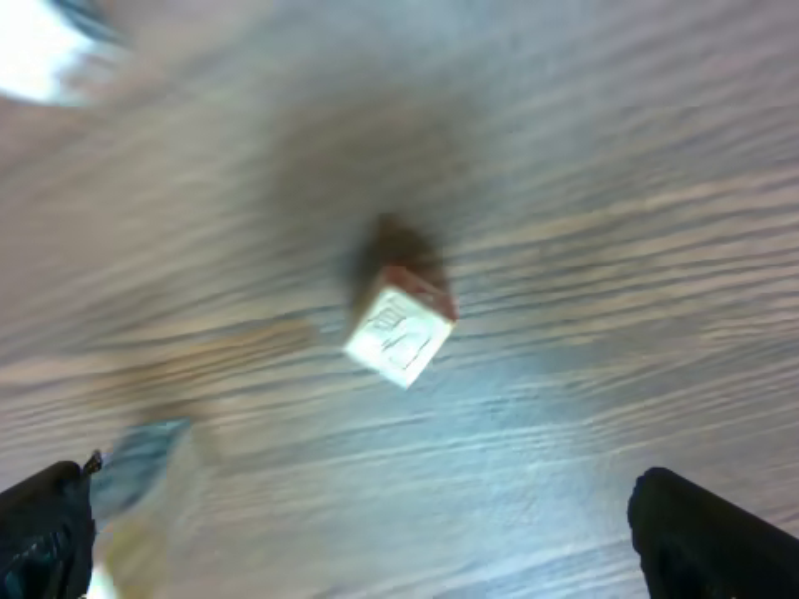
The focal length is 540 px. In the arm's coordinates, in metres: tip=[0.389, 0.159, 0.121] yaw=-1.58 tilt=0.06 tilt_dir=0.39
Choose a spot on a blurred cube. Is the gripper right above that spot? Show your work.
Blurred cube: pixel (401, 333)
Where the gripper would land: (383, 289)
Error right in the picture ~ 0.007 m
Error up in the picture ~ -0.016 m
Picture right, in the arm's axes = (cos(yaw), sin(yaw)) = (cos(-1.58), sin(-1.58)) = (-0.009, -1.000)
Picture up, in the arm's axes = (-sin(yaw), cos(yaw)) = (1.000, -0.009)
Move = error right * picture right + error up * picture up = 0.007 * (-0.009, -1.000) + (-0.016) * (1.000, -0.009) = (-0.016, -0.007) m
Goal = tip + move = (0.389, 0.159) + (-0.016, -0.007) = (0.373, 0.152) m
Distance to move = sqrt((-0.016)**2 + (-0.007)**2) = 0.017 m
Lined up (within 0.02 m)? 0.017 < 0.02, so yes
